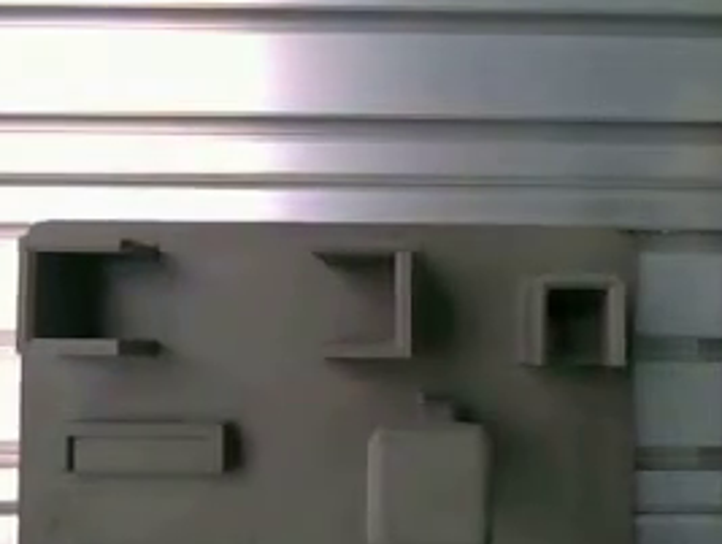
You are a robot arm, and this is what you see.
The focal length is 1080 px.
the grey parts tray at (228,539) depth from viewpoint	38.3 cm
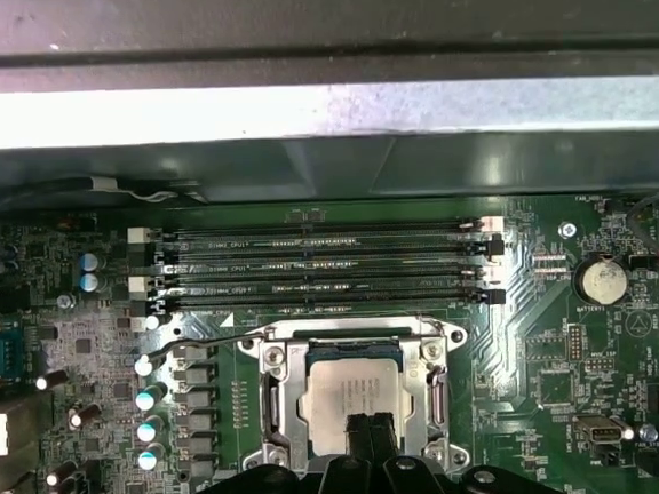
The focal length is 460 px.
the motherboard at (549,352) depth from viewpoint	20.5 cm
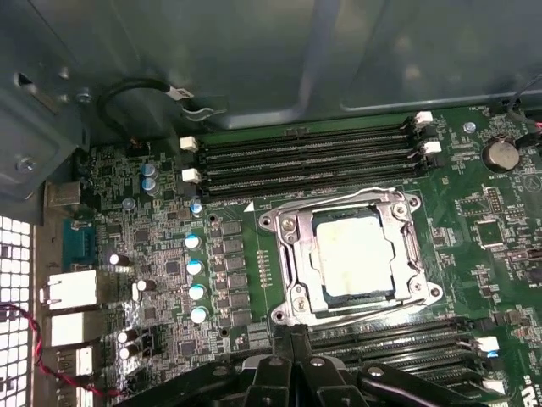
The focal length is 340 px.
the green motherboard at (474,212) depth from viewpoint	21.5 cm
